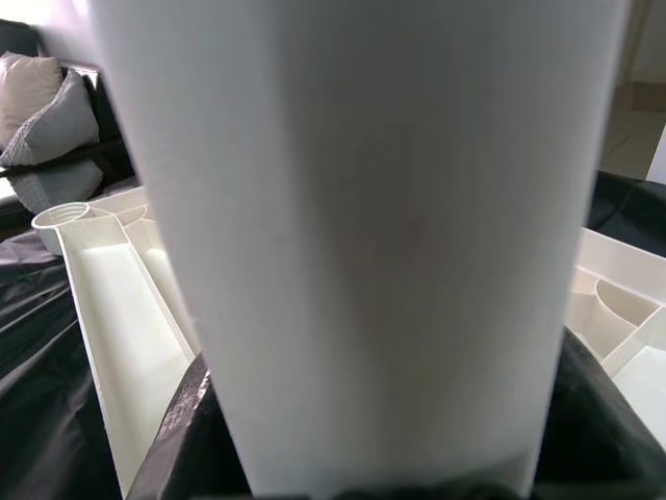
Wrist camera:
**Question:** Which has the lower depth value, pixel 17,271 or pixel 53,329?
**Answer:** pixel 53,329

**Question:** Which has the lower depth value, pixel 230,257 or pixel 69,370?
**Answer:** pixel 230,257

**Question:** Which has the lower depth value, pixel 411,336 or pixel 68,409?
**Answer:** pixel 411,336

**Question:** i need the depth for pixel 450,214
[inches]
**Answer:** 1.8

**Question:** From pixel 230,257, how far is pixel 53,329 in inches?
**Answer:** 14.7

